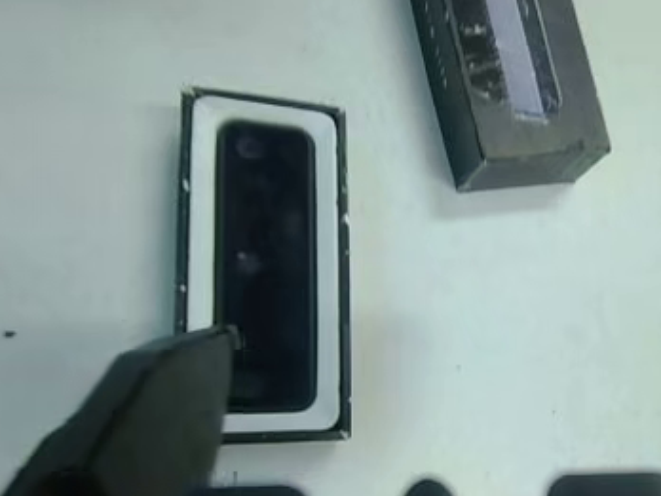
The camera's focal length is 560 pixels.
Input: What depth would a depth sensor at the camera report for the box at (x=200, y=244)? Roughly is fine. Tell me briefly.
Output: In this image, the depth of the box at (x=200, y=244) is roughly 0.18 metres.
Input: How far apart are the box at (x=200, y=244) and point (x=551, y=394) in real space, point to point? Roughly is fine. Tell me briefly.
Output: The distance of the box at (x=200, y=244) from point (x=551, y=394) is about 0.13 metres.
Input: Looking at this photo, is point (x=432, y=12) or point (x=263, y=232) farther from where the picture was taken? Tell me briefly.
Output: Given point (x=432, y=12) and point (x=263, y=232), the farther one from the lens is point (x=432, y=12).
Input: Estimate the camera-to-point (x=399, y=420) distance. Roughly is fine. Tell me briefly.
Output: The estimated depth of point (x=399, y=420) from the camera is 0.19 metres.
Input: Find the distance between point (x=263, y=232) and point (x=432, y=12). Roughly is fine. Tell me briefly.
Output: The actual distance between point (x=263, y=232) and point (x=432, y=12) is close to 0.11 metres.
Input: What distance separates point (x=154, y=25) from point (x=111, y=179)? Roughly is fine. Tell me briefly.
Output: distance from point (x=154, y=25) to point (x=111, y=179) is roughly 0.06 metres
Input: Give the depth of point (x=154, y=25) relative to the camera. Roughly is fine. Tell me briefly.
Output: From the viewpoint of this photo, point (x=154, y=25) is 0.22 metres away.
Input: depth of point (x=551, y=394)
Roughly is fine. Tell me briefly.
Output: Relative to the camera, point (x=551, y=394) sits at a depth of 0.19 metres.
